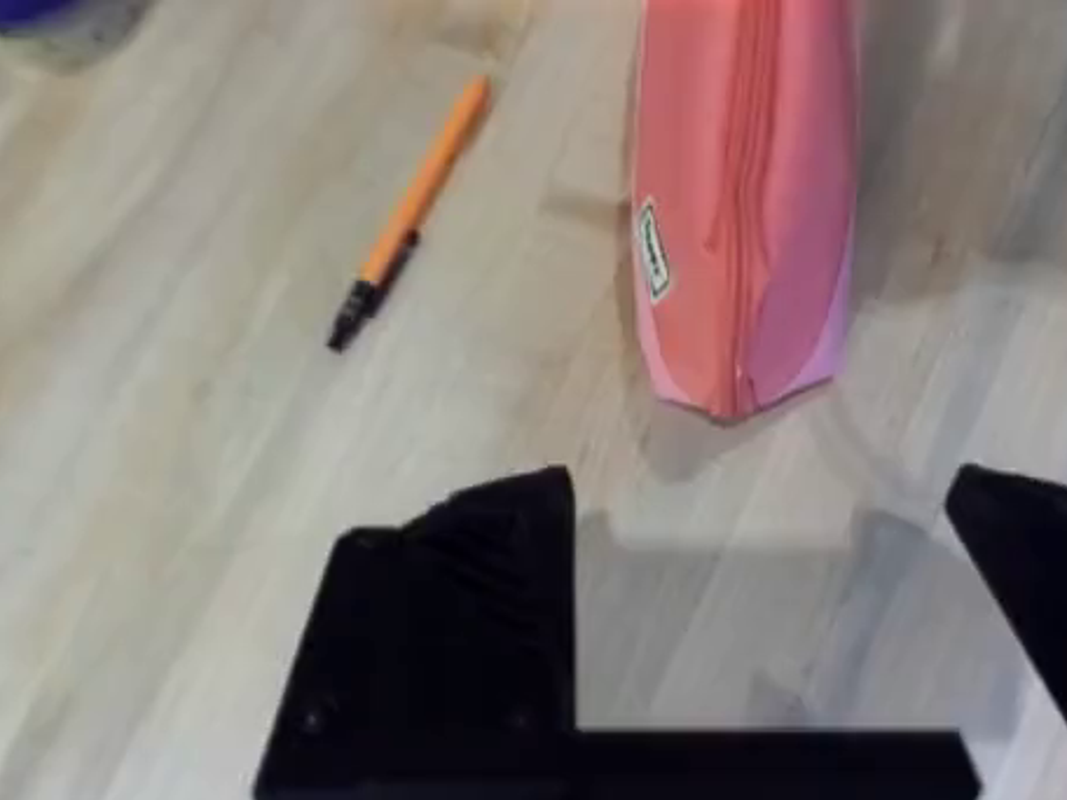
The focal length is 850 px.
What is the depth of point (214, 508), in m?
0.368
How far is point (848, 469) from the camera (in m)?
0.340
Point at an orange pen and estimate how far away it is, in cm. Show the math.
Pixel: (412, 211)
Endpoints: (334, 350), (489, 77)
Size in the image = √((489 - 334)² + (350 - 77)²) = 314 px
Actual size ≈ 14.6 cm
Depth = focal length × actual size / size in the image = 850 × 14.6 / 314 = 39.5 cm
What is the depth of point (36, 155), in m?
0.426
